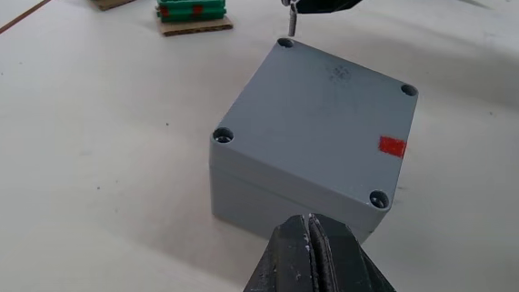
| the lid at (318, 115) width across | 7 centimetres |
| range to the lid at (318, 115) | 15 centimetres |
